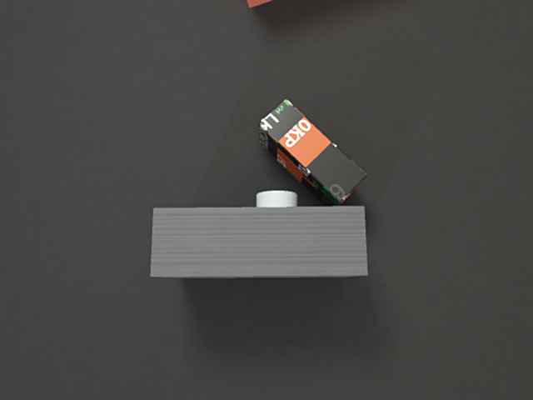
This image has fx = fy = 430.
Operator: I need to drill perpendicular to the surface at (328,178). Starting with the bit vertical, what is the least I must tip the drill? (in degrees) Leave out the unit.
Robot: 0
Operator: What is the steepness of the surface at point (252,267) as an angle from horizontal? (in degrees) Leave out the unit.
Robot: 0
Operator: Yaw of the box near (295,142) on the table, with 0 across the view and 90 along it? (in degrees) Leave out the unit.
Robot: 45
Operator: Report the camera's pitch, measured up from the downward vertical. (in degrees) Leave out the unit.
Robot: 11
